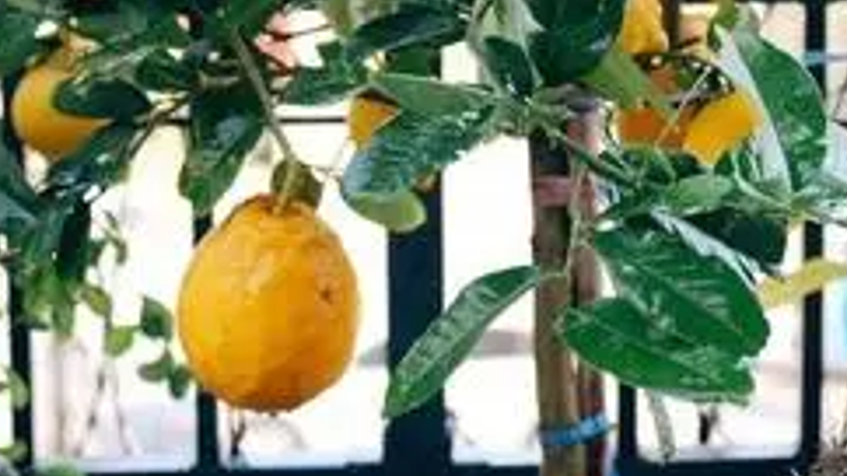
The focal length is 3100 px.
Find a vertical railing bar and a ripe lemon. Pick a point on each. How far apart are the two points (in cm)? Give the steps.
Vertical railing bar: pixel (813, 253), depth ≈ 248.7 cm
Ripe lemon: pixel (267, 306), depth ≈ 149.0 cm
Difference in the image plane ≈ 38.8 cm
Depth difference = 248.7 − 149.0 = 99.7 cm
Total distance = √(difference in the image plane² + depth difference²) = √(38.8² + 99.7²) = 107.0 cm
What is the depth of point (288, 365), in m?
1.502
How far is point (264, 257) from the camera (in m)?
1.505
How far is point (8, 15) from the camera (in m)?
1.606
